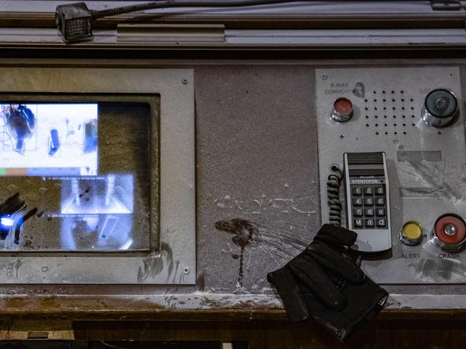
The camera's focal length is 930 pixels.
[request] What's the 3D distance the computer monitor at (38, 177) to the coiled telephone cord at (334, 196) (meters)? Tell me briefly.
[reply] Around 0.46 m, point to point.
[request] I'm curious how wide the black leather glove at (328, 284) is. [meters] Tell me briefly.
[reply] The black leather glove at (328, 284): about 0.14 m.
[request] Determine the physical width of the coiled telephone cord at (334, 196). [meters] Tell me briefly.
[reply] 0.02 m wide.
